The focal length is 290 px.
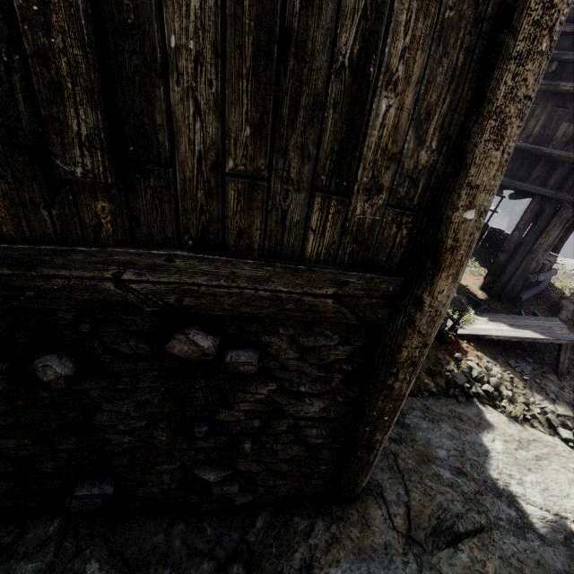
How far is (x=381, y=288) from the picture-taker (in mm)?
1972

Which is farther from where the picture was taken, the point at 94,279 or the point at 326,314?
the point at 326,314

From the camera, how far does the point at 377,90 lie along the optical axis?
138cm

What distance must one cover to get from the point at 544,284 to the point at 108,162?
12.3m

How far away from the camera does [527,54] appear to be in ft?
4.41

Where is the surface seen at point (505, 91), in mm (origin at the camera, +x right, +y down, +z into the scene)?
(1082, -971, 1422)

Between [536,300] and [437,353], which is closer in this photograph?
[437,353]

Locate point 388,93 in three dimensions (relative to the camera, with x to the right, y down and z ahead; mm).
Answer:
(496, -941, 1397)

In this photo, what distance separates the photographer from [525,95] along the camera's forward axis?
143cm

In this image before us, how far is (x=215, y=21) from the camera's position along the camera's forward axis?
3.82ft

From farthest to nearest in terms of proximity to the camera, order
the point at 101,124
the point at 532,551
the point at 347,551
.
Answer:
the point at 532,551, the point at 347,551, the point at 101,124

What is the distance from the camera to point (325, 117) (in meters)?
1.41

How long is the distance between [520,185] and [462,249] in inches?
319

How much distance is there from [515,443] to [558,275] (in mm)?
10276

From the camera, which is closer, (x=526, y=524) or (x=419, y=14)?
(x=419, y=14)

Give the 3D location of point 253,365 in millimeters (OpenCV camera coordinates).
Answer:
(-243, 566, 2070)

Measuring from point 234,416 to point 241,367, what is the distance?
0.69 meters

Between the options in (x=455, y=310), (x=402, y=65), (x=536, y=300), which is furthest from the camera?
(x=536, y=300)

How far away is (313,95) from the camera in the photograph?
1.35m

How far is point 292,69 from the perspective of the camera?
128 centimetres

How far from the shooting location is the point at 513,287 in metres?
8.16

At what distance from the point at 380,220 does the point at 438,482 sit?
12.4 feet

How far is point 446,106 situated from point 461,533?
429 centimetres
